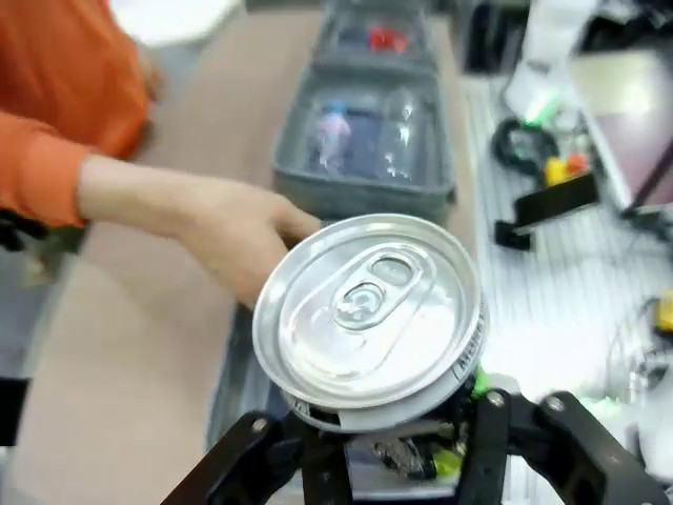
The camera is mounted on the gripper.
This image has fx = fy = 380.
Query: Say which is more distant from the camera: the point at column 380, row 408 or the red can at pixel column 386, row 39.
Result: the red can at pixel column 386, row 39
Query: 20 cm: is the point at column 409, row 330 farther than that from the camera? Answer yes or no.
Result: no
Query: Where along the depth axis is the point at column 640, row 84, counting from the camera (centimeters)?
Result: about 79.5 cm
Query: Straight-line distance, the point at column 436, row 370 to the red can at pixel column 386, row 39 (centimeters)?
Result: about 80.1 cm
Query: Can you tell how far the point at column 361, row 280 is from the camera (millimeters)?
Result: about 101 mm
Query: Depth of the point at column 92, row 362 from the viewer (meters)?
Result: about 0.421 m
